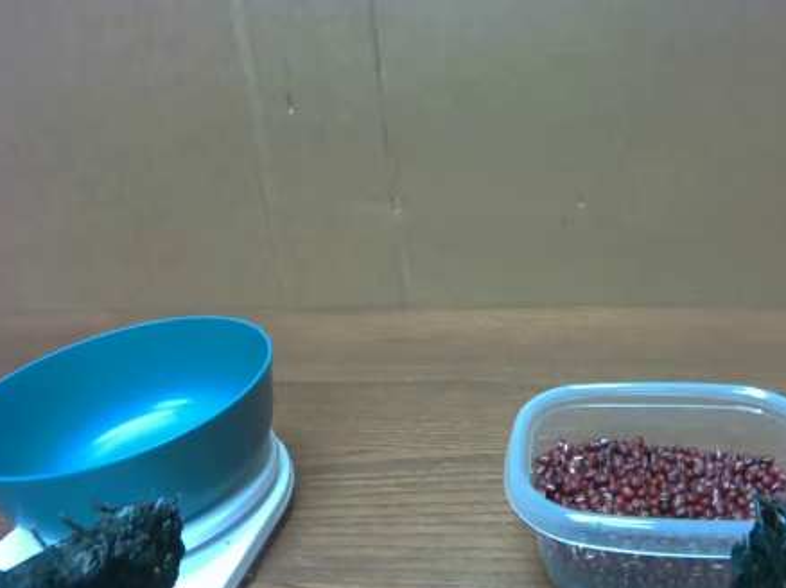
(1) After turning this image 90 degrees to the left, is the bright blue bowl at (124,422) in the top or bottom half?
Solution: Bottom.
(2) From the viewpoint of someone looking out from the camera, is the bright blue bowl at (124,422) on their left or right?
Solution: Left.
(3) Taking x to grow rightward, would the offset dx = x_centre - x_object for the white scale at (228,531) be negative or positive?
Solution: Positive.
